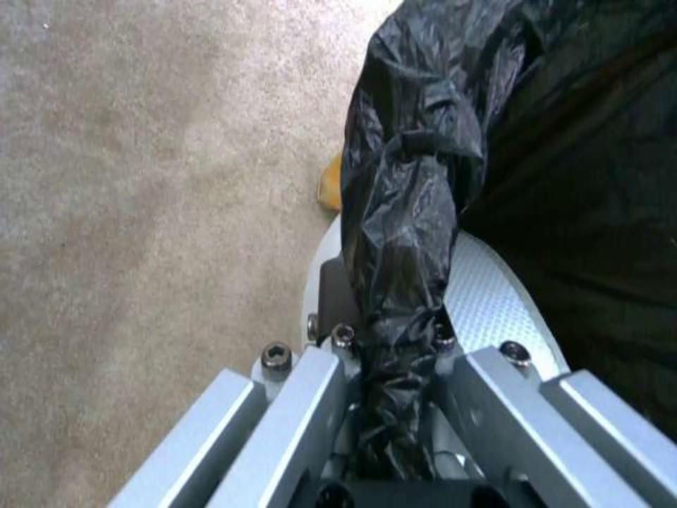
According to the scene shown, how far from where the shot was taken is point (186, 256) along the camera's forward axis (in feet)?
1.377

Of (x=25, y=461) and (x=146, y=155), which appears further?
(x=146, y=155)

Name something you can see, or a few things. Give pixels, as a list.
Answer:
- bunched black bag (402, 233)

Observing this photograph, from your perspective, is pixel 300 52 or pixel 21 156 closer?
pixel 21 156

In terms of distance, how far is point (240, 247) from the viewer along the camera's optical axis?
44.9cm

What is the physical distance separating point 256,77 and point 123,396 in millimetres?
362

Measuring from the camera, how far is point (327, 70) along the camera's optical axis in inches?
22.50

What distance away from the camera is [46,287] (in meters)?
0.358

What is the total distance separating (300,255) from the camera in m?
0.479

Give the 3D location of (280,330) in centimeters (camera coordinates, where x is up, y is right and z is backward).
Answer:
(-7.4, -7.4, -44.5)

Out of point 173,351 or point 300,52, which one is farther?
point 300,52

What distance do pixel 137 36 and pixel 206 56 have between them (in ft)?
0.289

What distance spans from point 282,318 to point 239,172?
16.0 cm

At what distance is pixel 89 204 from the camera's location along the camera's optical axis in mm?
390

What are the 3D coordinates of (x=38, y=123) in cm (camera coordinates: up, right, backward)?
(11.2, -34.0, -38.8)

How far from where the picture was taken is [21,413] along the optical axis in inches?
12.94

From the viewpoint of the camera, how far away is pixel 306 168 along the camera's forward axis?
1.688 ft

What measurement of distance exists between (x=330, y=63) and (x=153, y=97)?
10.90 inches
